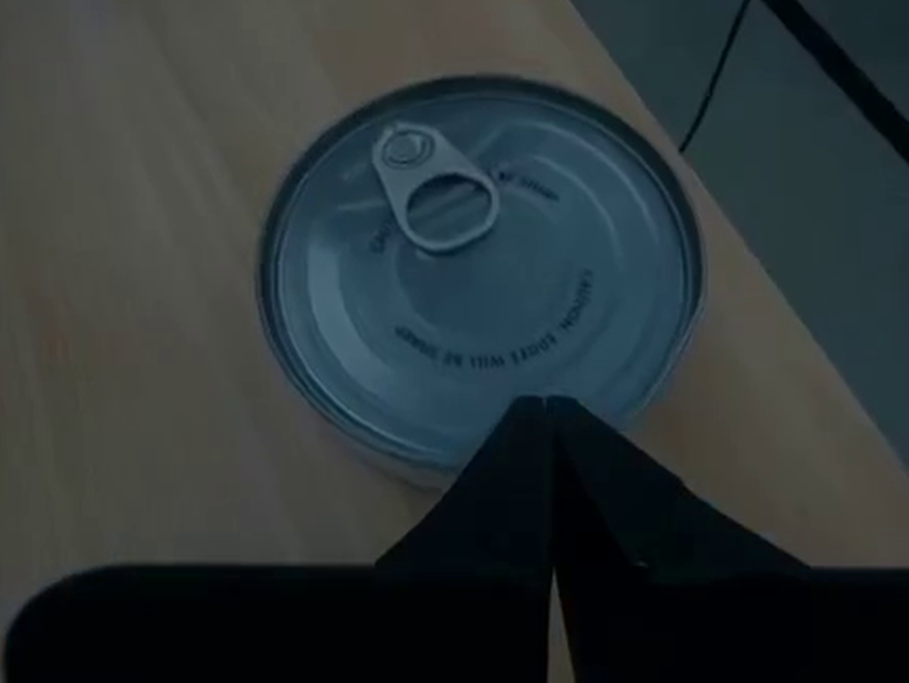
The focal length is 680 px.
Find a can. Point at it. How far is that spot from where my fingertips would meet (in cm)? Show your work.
Where the fingertips would meet: pixel (543, 426), depth ~ 10.9 cm
Can: pixel (482, 244), depth ~ 12.9 cm
Ahead = object depth - fingertip depth = 12.9 - 10.9 = 2.0 cm
Right of the fingertips ~ -1.0 cm
Down from the fingertips ~ -3.1 cm
Straight-line distance = sqrt(ahead**2 + right**2 + down**2) = sqrt(2.0**2 + (-1.0)**2 + (-3.1)**2) = 3.8 cm
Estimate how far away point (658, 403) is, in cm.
15.4
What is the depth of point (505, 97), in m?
0.136
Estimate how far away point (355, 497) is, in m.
0.145
